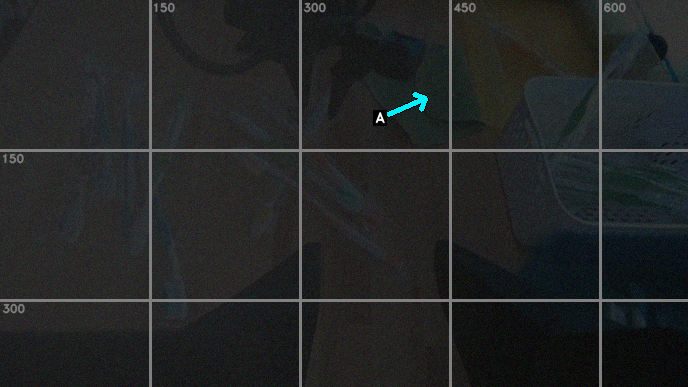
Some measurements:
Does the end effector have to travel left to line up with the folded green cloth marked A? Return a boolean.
false
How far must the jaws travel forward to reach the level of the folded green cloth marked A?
~31.3 centimeters
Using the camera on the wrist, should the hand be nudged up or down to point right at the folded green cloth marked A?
up
